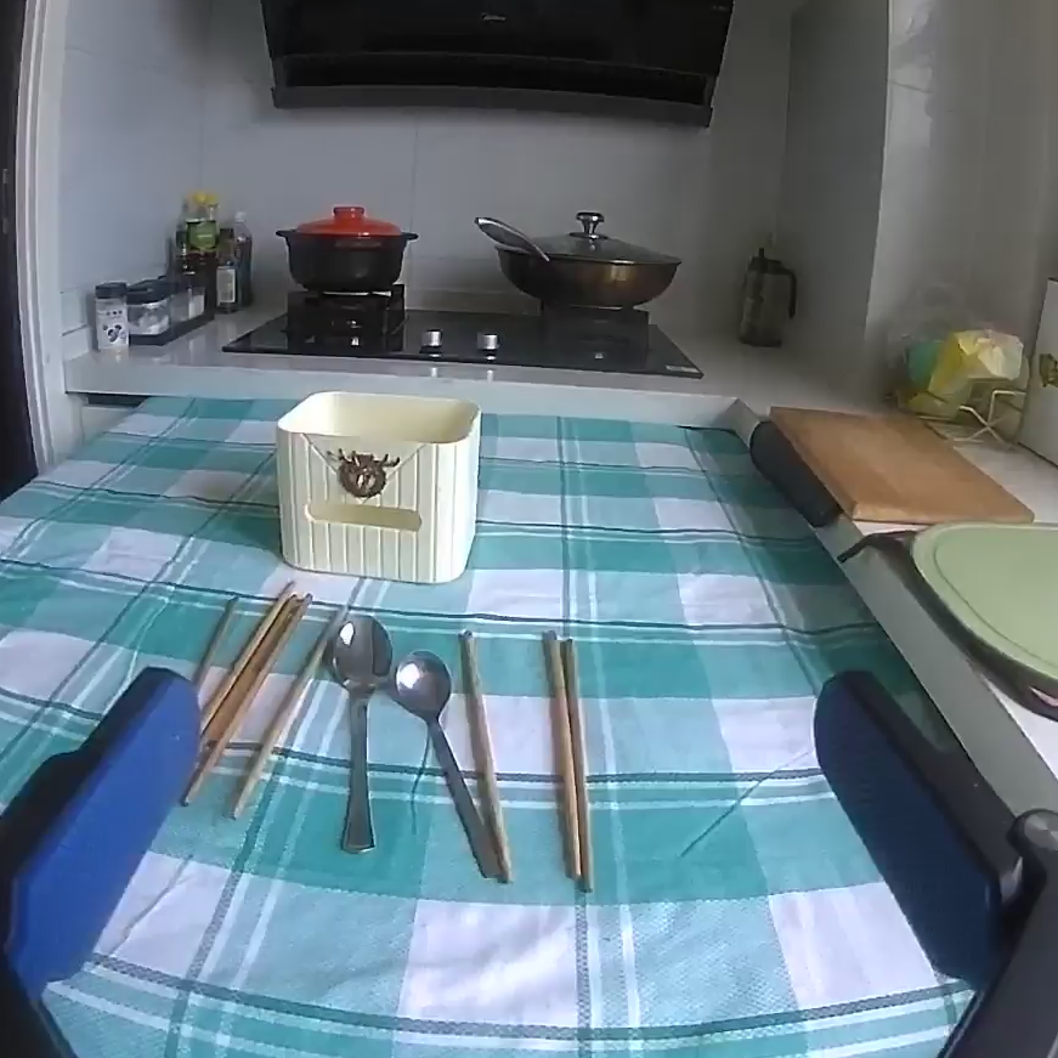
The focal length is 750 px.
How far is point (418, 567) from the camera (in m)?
0.615
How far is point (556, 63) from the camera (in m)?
1.292
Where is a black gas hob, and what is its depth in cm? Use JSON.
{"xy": [371, 326], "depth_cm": 126.0}
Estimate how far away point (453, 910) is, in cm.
31.3
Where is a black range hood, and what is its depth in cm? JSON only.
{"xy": [486, 12], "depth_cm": 122.0}
